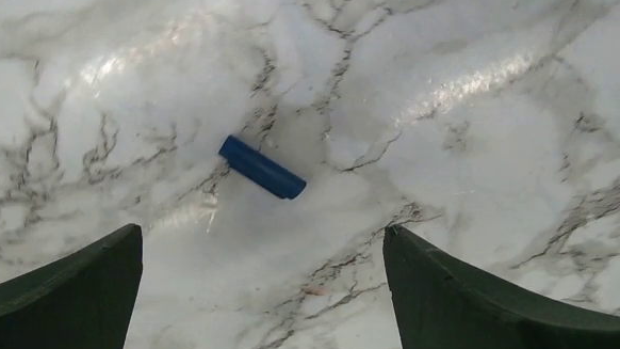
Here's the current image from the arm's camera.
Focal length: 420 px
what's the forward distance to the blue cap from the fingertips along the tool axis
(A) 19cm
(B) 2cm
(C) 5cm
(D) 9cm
C
